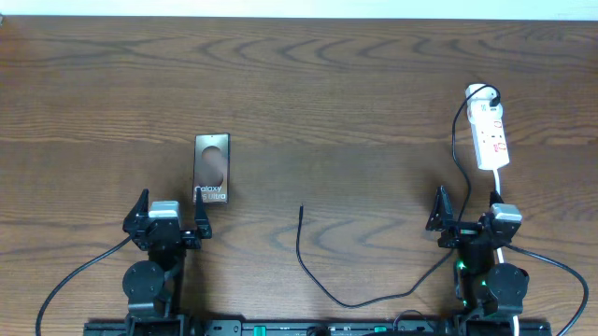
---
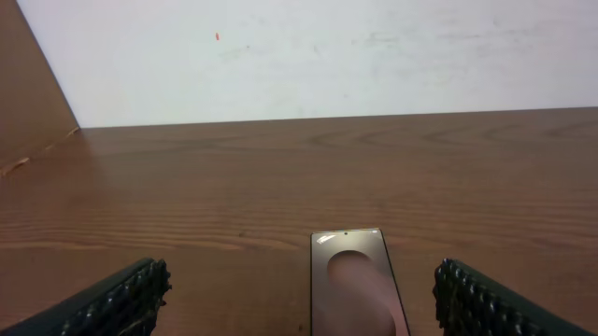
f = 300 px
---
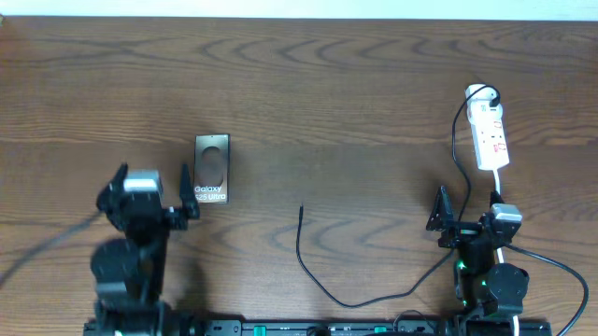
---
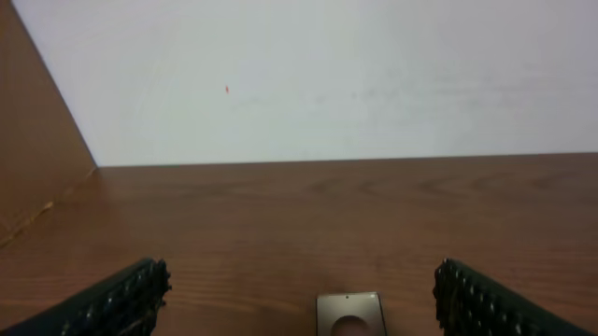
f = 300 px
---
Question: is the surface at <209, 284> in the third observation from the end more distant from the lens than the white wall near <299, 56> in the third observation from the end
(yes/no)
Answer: no

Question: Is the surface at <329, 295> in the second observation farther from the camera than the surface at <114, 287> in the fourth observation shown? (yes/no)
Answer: yes

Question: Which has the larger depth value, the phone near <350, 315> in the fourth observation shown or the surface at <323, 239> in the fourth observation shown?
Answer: the surface at <323, 239> in the fourth observation shown

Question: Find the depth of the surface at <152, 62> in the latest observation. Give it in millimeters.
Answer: 567 millimeters

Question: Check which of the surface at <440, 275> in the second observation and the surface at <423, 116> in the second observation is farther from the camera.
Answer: the surface at <423, 116> in the second observation

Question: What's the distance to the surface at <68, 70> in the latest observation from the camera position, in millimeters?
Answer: 582 millimeters

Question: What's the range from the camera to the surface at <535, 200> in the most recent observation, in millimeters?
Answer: 494 millimeters

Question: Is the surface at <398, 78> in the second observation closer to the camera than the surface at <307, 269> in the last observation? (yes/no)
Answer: no

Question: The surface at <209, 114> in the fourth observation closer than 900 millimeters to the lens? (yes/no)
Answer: yes

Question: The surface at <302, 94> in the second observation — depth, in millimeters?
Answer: 592 millimeters

